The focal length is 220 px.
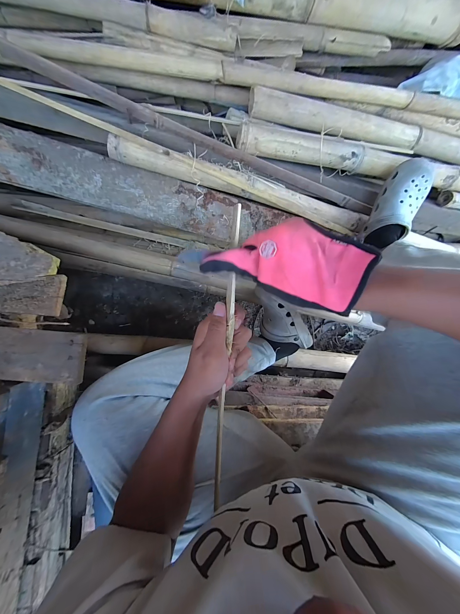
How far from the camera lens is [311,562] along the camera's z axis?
0.18m

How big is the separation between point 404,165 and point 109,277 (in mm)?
935

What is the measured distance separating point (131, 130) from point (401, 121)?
72.2 centimetres

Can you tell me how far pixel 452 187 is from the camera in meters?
0.65

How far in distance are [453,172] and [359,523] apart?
0.87 meters

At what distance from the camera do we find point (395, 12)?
56.9cm

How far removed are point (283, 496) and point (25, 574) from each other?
577 mm

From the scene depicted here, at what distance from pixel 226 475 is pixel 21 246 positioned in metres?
0.49

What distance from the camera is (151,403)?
15.37 inches

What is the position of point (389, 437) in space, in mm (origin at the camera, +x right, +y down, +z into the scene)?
(229, 187, 321)

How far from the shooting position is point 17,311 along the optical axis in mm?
355

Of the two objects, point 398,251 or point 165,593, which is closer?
point 165,593

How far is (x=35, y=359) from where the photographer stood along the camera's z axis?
1.125 feet

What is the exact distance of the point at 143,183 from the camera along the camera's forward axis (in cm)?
56.2

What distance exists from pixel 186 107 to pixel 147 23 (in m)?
0.19

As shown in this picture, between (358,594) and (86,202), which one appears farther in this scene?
(86,202)

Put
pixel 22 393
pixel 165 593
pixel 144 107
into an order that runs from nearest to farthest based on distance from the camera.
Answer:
pixel 165 593 → pixel 22 393 → pixel 144 107

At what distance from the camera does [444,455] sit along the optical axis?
276 mm

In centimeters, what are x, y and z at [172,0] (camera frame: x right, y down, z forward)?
(-13.4, -71.7, 52.4)

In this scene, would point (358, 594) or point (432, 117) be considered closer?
point (358, 594)

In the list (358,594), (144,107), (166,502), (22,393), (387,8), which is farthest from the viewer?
(387,8)

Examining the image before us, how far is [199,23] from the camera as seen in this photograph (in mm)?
500

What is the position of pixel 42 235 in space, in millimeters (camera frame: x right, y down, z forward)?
(-439, -168, 524)
